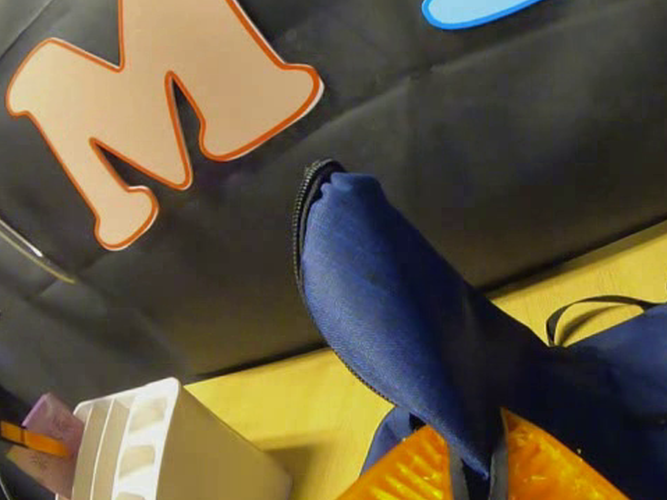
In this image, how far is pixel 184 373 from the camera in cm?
81.1

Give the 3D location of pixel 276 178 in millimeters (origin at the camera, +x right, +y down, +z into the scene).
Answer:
(-70, -92, 521)

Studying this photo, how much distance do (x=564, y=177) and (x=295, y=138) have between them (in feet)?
1.00

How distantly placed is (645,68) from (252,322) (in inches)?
25.89

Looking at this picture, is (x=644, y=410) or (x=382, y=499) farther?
(x=644, y=410)

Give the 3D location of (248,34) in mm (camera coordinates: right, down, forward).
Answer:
(-112, -257, 433)

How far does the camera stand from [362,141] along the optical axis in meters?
0.47

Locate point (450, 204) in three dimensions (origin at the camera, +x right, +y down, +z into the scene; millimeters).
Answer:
(131, -59, 488)

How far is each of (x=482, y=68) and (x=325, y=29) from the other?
0.559ft

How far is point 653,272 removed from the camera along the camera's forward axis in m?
0.42

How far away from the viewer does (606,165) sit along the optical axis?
1.374 feet

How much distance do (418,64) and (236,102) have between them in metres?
0.21

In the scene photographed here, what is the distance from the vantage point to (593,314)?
1.416 feet

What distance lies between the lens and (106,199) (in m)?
0.59

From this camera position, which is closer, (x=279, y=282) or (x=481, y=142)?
(x=481, y=142)

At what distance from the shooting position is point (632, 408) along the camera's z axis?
23.6cm

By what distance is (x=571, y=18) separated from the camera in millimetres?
337

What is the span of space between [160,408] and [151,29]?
1.621ft

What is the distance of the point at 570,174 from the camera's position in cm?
43.6

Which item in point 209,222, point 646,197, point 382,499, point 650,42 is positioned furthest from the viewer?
point 209,222

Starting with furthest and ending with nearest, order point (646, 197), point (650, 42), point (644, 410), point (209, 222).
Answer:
point (209, 222) > point (646, 197) > point (650, 42) > point (644, 410)

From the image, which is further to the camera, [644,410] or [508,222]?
[508,222]

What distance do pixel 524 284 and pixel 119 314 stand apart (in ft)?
2.15
